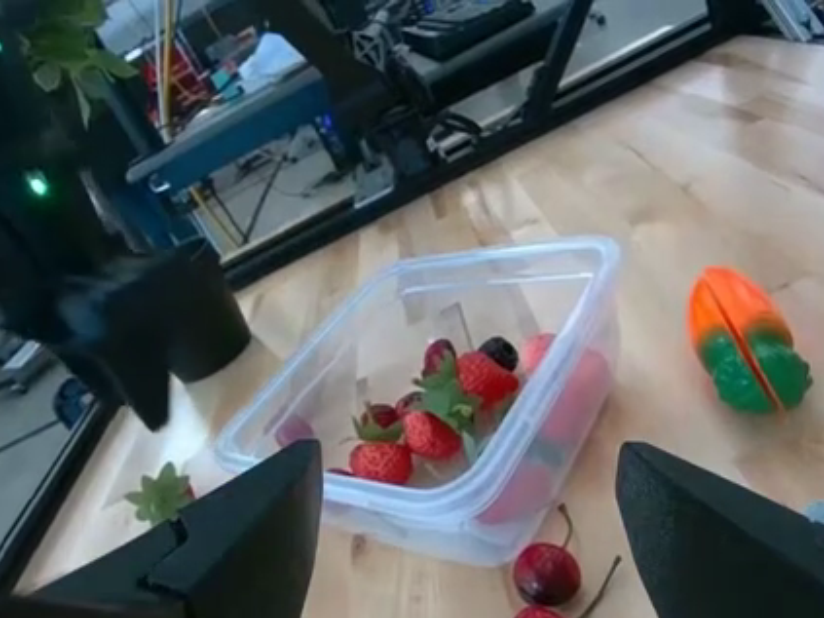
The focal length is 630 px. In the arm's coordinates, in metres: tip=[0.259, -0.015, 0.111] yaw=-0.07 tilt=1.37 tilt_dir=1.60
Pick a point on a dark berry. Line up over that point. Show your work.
Dark berry: pixel (497, 349)
Spot straight below the gripper: below the picture
Error right in the picture ≈ -0.016 m
Error up in the picture ≈ 0.199 m
Picture right, in the arm's axes = (cos(yaw), sin(yaw)) = (cos(-0.07), sin(-0.07)) = (0.998, -0.070)
Picture up, in the arm's axes = (-sin(yaw), cos(yaw)) = (0.070, 0.998)
Move = error right * picture right + error up * picture up = -0.016 * (0.998, -0.070) + 0.199 * (0.070, 0.998) = (-0.002, 0.200) m
Goal = tip + move = (0.259, -0.015) + (-0.002, 0.200) = (0.257, 0.185) m
Distance to move = sqrt((-0.002)^2 + 0.200^2) = 0.200 m
Lined up already (within 0.02 m)? 0.200 >= 0.02, so no
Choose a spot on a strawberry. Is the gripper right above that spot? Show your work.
Strawberry: pixel (380, 461)
Spot straight below the gripper: below the picture
Error right in the picture ≈ -0.082 m
Error up in the picture ≈ 0.146 m
Picture right, in the arm's axes = (cos(yaw), sin(yaw)) = (cos(-0.07), sin(-0.07)) = (0.998, -0.070)
Picture up, in the arm's axes = (-sin(yaw), cos(yaw)) = (0.070, 0.998)
Move = error right * picture right + error up * picture up = -0.082 * (0.998, -0.070) + 0.146 * (0.070, 0.998) = (-0.072, 0.151) m
Goal = tip + move = (0.259, -0.015) + (-0.072, 0.151) = (0.187, 0.136) m
Distance to move = sqrt((-0.072)^2 + 0.151^2) = 0.167 m
Lined up (within 0.02 m)? 0.167 >= 0.02, so no
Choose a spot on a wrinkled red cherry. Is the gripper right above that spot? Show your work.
Wrinkled red cherry: pixel (546, 566)
Spot straight below the gripper: below the picture
Error right in the picture ≈ -0.018 m
Error up in the picture ≈ 0.073 m
Picture right, in the arm's axes = (cos(yaw), sin(yaw)) = (cos(-0.07), sin(-0.07)) = (0.998, -0.070)
Picture up, in the arm's axes = (-sin(yaw), cos(yaw)) = (0.070, 0.998)
Move = error right * picture right + error up * picture up = -0.018 * (0.998, -0.070) + 0.073 * (0.070, 0.998) = (-0.013, 0.074) m
Goal = tip + move = (0.259, -0.015) + (-0.013, 0.074) = (0.246, 0.059) m
Distance to move = sqrt((-0.013)^2 + 0.074^2) = 0.075 m
Lined up (within 0.02 m)? 0.075 >= 0.02, so no
